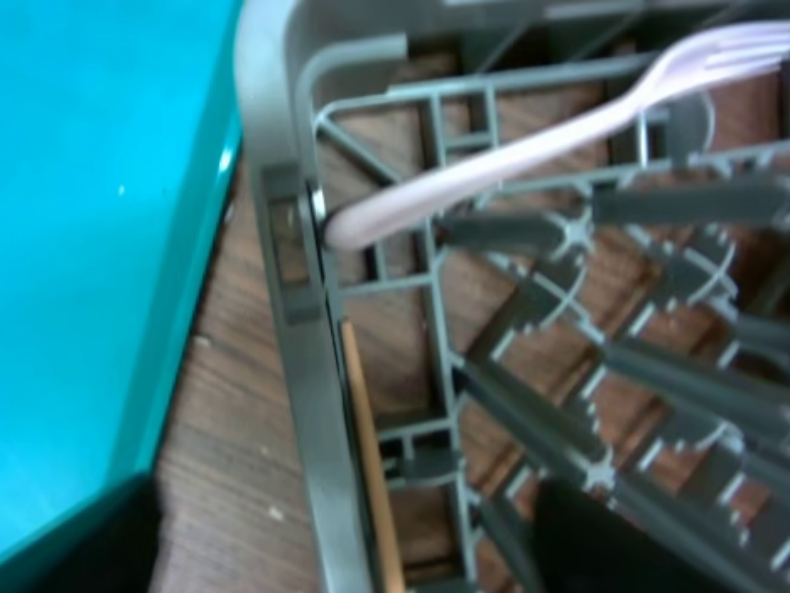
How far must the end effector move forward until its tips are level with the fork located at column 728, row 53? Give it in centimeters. 11.4
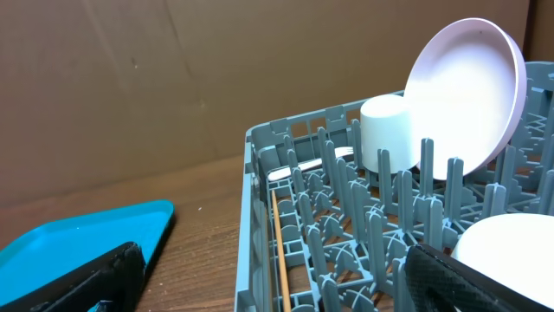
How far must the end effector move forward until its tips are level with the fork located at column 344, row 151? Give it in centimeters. 37.4
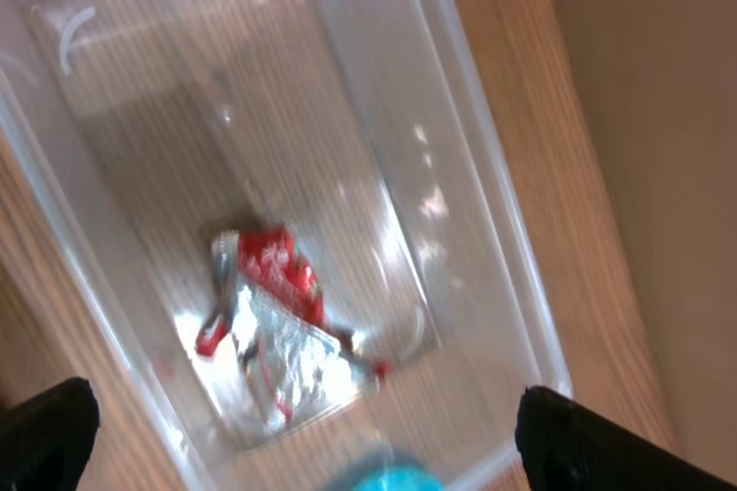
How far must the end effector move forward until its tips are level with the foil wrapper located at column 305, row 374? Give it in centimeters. 15.2
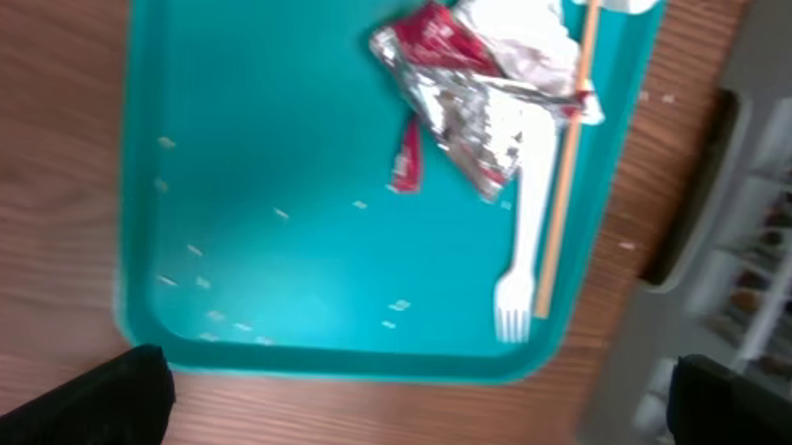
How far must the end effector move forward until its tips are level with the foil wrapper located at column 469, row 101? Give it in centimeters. 22.0
